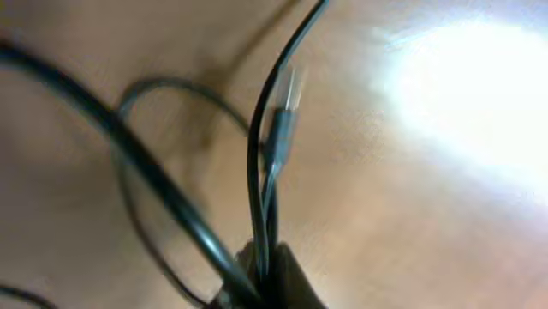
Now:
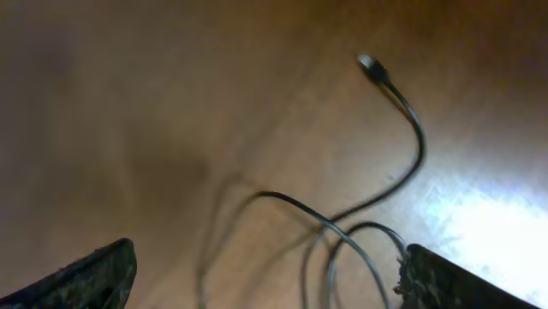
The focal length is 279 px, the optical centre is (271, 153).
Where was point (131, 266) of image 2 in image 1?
on the gripper
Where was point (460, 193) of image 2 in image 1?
out of view
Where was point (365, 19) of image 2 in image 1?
out of view
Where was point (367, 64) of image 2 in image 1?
out of view
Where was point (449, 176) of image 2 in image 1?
out of view
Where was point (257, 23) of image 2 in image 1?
out of view
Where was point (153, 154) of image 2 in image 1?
out of view
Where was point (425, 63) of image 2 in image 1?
out of view
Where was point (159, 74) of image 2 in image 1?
out of view
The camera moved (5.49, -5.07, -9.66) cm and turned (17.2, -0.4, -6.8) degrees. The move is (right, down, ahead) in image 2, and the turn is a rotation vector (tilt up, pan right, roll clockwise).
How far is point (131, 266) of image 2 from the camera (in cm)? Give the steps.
Match in image 1: it moves with the camera, so can't triangulate
Estimated depth ~ 9.3 cm
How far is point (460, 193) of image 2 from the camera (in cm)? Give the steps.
Match in image 1: out of view, so can't triangulate
Estimated depth ~ 21.8 cm
